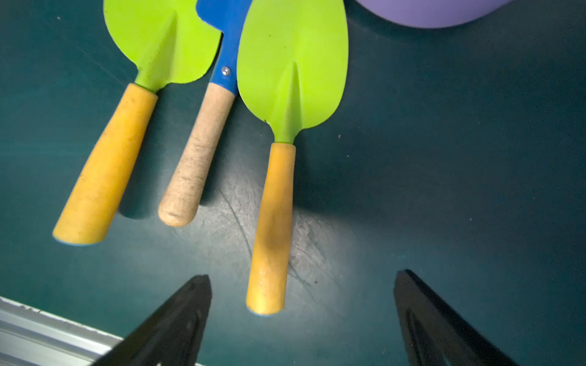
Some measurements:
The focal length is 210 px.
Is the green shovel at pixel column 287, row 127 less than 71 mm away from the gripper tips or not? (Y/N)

N

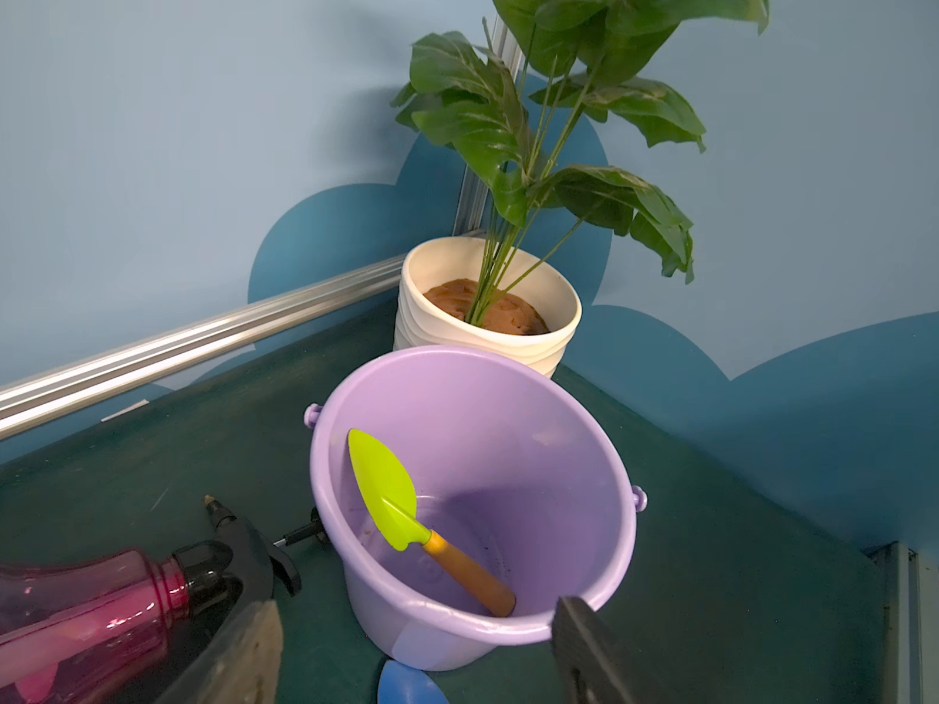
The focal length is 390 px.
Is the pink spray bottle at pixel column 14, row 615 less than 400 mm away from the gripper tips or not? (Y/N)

Y

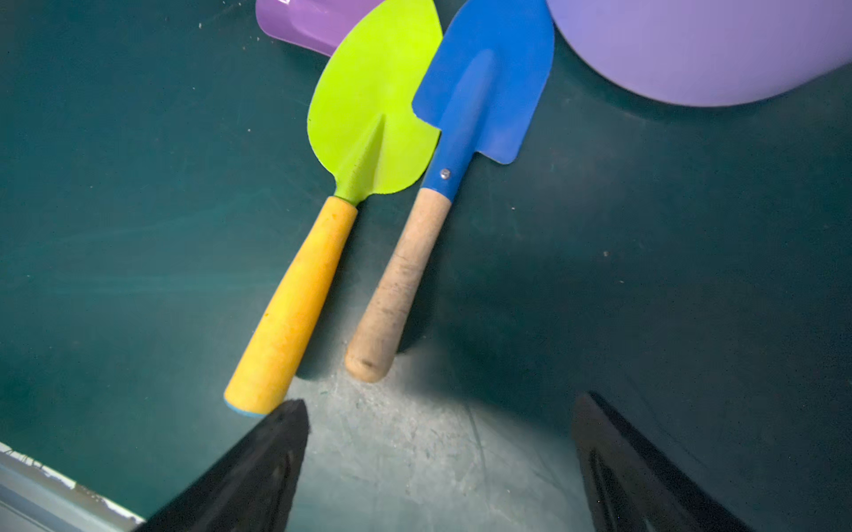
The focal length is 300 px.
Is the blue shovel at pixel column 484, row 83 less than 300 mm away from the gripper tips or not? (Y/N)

Y

